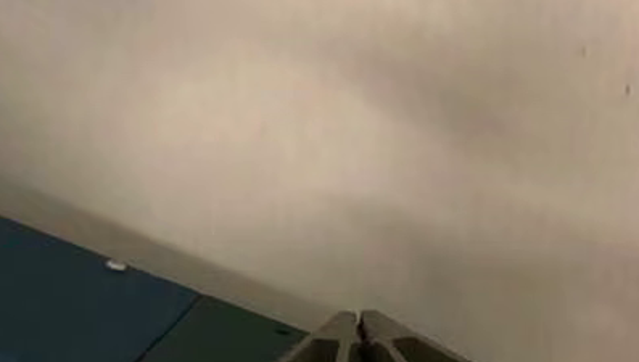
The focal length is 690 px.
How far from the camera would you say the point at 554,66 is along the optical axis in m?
0.199

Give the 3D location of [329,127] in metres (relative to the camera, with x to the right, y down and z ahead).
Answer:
(0.003, -0.016, 0.205)

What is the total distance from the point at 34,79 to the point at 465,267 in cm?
14.3

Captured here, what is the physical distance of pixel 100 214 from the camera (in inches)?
8.37

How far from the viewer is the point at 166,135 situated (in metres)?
0.209

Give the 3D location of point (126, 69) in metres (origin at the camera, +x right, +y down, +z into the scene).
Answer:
(-0.058, -0.033, 0.208)

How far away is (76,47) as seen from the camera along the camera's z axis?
0.209 m

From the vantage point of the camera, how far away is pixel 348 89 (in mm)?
204

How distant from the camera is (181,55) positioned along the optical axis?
20.7 centimetres

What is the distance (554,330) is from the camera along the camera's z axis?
0.205m

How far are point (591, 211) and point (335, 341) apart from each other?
116mm

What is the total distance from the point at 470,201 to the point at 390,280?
3.4 centimetres

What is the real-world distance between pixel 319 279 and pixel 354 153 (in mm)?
40

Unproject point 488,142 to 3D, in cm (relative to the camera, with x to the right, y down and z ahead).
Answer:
(5.0, -1.1, 20.2)

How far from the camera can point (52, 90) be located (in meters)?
0.211

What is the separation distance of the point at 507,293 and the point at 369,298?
42 millimetres

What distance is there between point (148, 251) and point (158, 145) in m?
0.033

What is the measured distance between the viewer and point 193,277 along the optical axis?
0.212m
